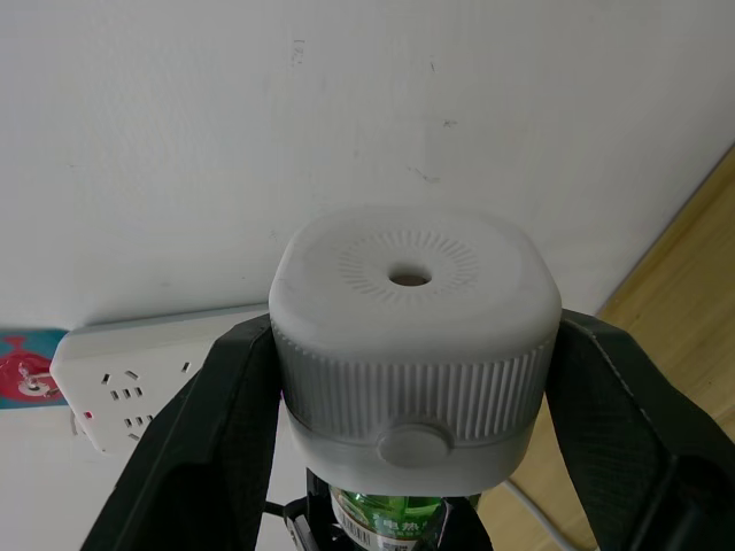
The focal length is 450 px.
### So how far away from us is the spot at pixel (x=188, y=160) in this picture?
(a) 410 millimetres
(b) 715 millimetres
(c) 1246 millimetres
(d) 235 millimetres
d

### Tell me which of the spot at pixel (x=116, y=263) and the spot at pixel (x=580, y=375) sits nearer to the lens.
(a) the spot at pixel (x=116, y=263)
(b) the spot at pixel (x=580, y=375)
b

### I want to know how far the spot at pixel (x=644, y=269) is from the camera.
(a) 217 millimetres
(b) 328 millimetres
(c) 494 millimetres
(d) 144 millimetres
b

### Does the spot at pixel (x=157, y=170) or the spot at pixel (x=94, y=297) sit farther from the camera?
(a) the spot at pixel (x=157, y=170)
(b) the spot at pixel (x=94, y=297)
b

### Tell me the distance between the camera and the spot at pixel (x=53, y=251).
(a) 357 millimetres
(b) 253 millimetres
b

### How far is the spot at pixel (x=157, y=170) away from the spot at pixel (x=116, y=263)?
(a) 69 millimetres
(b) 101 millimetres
a

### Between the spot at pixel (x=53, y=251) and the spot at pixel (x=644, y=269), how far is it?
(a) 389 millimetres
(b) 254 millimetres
a

